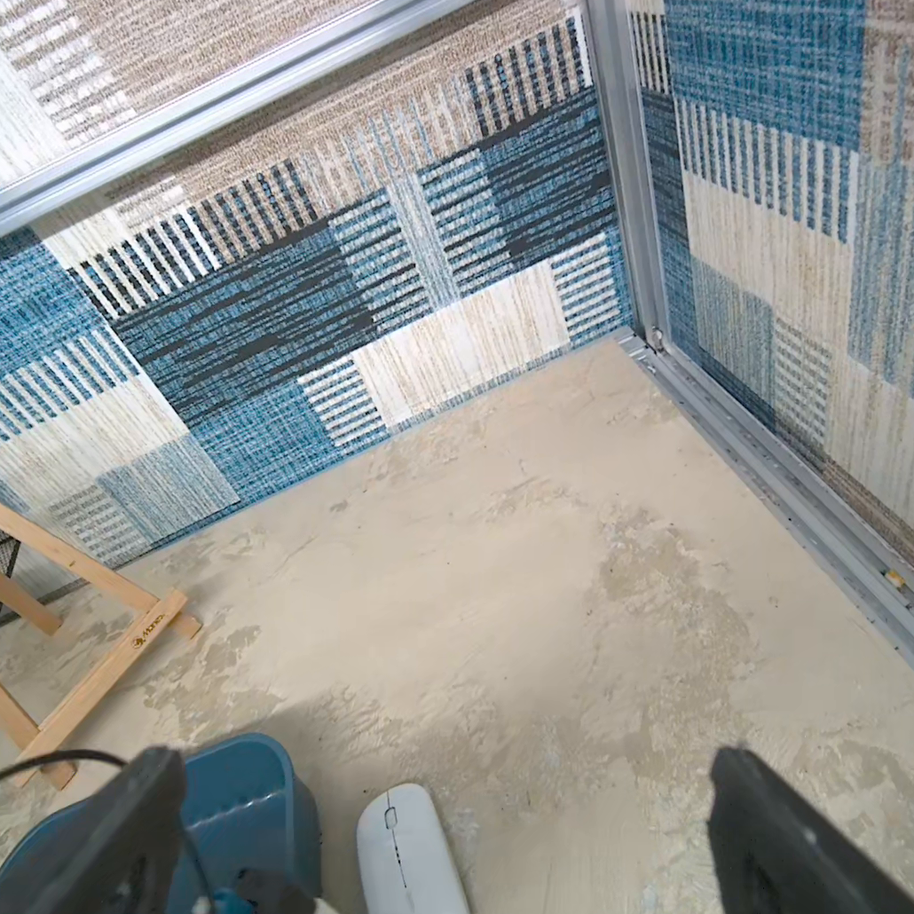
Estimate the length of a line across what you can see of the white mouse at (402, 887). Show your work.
Real size ≈ 6.0 cm
Edge pixels: (364, 895), (458, 877)
Size in pixels = √((458 − 364)² + (895 − 877)²) = 96 px
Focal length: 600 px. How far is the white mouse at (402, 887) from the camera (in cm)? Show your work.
Depth = focal length × real size / size in pixels = 600 × 6.0 / 96 = 37.5 cm
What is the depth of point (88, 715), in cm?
60.4
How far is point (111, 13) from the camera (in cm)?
48.9
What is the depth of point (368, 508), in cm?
67.2
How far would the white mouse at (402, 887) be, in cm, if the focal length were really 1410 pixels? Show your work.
Depth = focal length × real size / size in pixels = 1410 × 6.0 / 96 = 88.1 cm
